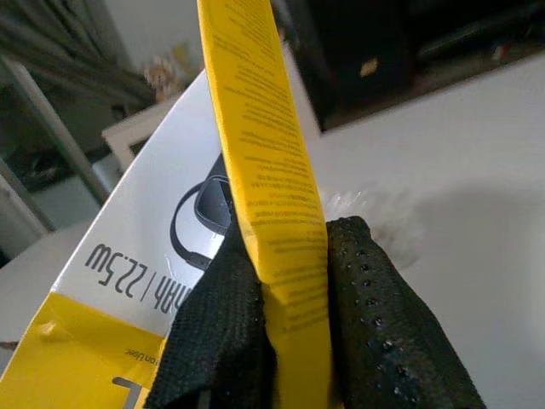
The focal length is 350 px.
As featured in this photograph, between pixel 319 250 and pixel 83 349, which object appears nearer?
pixel 319 250

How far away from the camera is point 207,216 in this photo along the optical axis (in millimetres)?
128

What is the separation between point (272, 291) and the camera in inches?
2.45

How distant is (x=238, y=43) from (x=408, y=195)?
0.321 metres

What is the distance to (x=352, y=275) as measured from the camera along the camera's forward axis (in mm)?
66

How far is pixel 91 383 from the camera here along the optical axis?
108mm

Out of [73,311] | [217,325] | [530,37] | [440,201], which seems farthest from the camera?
[530,37]

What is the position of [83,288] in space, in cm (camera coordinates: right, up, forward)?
(-5.8, -2.7, 10.6)

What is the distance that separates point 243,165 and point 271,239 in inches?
0.62

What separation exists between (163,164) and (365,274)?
0.089m

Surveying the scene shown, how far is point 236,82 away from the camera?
0.082 meters

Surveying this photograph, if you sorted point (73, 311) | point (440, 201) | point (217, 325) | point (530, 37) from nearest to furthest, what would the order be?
1. point (217, 325)
2. point (73, 311)
3. point (440, 201)
4. point (530, 37)

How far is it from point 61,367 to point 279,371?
0.081 m

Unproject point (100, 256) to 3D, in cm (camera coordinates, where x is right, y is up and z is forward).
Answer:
(-5.5, -1.8, 11.0)

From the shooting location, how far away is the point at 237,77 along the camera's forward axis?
0.083 metres

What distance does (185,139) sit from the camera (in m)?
0.130

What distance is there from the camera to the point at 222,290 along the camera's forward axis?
59mm

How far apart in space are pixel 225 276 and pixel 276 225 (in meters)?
0.014

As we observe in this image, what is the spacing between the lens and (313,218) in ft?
0.260

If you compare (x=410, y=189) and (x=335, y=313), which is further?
(x=410, y=189)

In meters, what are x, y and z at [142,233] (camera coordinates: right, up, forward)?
(-0.045, -0.012, 0.119)

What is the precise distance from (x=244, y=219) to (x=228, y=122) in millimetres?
22

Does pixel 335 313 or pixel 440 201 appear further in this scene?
pixel 440 201
